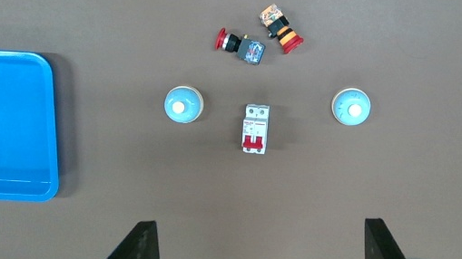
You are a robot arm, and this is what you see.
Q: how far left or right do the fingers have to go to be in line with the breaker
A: left by 29 mm
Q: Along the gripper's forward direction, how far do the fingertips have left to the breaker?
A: about 383 mm
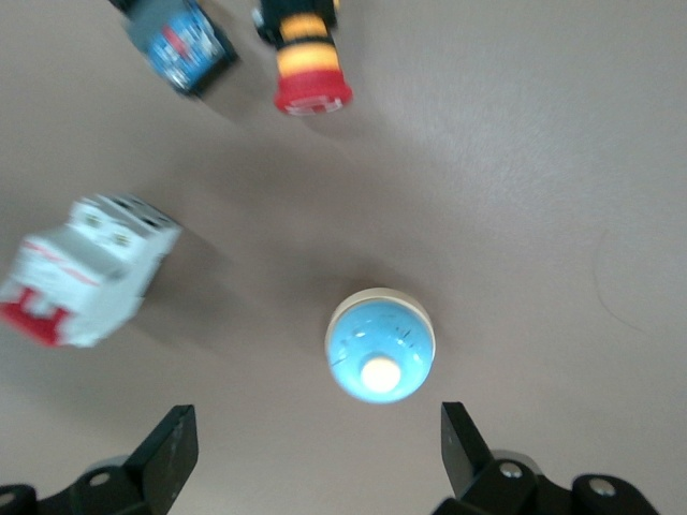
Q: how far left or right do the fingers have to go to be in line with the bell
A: right by 29 mm
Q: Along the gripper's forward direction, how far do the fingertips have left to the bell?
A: about 52 mm
